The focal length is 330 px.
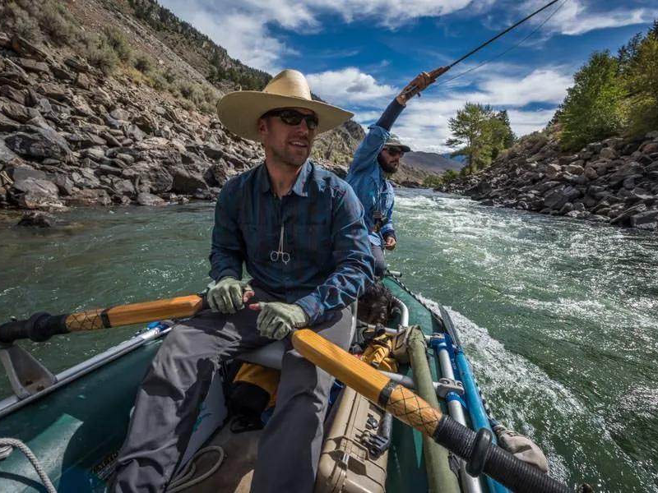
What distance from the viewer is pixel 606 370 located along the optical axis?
4375mm

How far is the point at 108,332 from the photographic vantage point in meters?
4.48

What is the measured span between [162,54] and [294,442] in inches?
2622

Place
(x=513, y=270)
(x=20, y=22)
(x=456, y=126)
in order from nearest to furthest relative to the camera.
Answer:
(x=513, y=270), (x=20, y=22), (x=456, y=126)

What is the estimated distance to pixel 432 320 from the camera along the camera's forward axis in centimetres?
387

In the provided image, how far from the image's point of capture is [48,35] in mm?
22860

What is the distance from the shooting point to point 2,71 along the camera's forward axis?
49.1 feet

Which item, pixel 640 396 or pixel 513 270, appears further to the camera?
pixel 513 270

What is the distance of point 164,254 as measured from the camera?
810 cm

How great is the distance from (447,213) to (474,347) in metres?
15.9

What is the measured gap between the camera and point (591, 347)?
491 cm

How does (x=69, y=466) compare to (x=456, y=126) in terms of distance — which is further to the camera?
(x=456, y=126)

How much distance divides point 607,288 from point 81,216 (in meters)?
14.8

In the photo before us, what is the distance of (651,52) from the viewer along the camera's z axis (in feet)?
78.0

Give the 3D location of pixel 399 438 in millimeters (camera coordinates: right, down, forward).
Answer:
(432, 1185, 2021)

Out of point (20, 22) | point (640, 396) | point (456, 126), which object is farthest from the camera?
point (456, 126)

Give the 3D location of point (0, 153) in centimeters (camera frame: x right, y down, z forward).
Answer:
(-1114, -316, 1081)

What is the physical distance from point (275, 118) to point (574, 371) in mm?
4790

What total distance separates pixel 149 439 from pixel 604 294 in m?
8.59

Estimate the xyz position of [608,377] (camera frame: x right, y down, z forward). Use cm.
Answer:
(354, 166, 421)

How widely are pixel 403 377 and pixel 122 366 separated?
202 cm

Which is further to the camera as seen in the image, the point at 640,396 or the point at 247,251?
the point at 640,396

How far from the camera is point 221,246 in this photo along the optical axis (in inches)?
102
